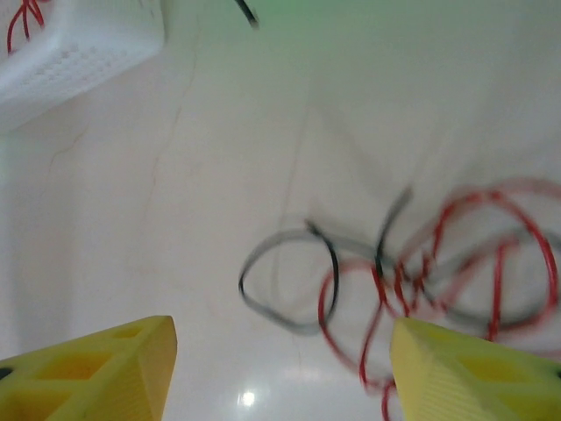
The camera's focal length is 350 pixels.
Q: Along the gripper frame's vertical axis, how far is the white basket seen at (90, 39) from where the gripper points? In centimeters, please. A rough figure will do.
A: Up by 7 cm.
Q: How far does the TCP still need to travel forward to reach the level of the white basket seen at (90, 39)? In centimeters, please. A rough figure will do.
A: About 16 cm.
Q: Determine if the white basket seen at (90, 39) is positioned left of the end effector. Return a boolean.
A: true
